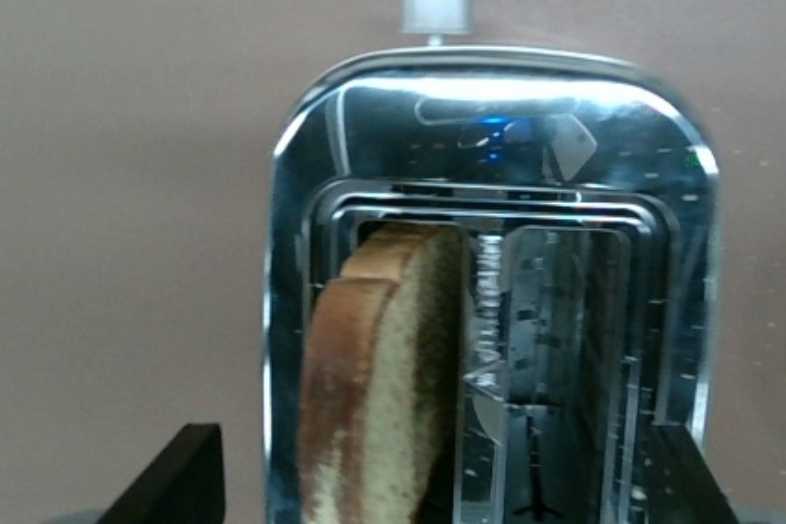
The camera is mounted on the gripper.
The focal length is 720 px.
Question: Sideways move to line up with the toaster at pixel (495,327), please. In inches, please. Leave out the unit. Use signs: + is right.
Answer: 0.6

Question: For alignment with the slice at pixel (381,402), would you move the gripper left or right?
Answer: left

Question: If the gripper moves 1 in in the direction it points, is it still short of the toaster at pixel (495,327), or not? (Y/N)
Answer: Y

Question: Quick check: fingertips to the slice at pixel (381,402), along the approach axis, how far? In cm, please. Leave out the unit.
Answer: 4.3

